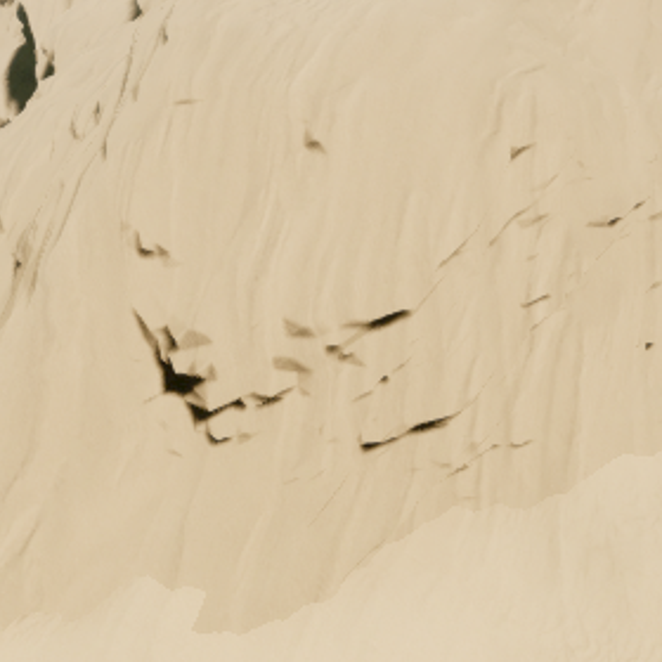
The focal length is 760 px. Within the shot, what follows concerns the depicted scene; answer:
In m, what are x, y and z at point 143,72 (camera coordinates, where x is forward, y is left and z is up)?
(16.15, 4.21, 5.81)

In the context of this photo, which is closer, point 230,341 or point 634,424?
point 230,341

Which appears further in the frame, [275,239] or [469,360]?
[469,360]

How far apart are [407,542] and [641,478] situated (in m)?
5.66

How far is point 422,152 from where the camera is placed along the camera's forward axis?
46.4ft

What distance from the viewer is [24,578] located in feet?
50.2

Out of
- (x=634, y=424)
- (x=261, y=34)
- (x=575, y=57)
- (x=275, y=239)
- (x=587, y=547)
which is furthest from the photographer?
(x=575, y=57)

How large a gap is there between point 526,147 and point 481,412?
570 centimetres

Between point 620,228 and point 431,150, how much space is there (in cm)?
662

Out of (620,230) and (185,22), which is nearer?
(185,22)

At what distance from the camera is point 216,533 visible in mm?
15444

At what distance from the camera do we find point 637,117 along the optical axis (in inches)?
763

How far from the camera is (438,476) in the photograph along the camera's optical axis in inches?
654

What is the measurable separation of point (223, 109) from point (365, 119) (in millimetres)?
2930

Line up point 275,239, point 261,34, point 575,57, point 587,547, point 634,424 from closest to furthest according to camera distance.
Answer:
point 275,239 < point 261,34 < point 587,547 < point 634,424 < point 575,57

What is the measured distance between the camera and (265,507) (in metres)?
15.8

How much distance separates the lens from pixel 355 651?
15156 mm

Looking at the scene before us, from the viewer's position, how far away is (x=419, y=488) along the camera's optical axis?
1641 centimetres

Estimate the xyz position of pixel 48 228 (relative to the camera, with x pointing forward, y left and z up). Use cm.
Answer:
(1617, 617, 230)

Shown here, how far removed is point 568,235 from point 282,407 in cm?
759

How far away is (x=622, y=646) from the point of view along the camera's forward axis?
51.9 ft

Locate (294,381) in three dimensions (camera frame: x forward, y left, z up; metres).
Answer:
(15.20, 0.74, -0.92)

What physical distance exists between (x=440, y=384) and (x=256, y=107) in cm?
671
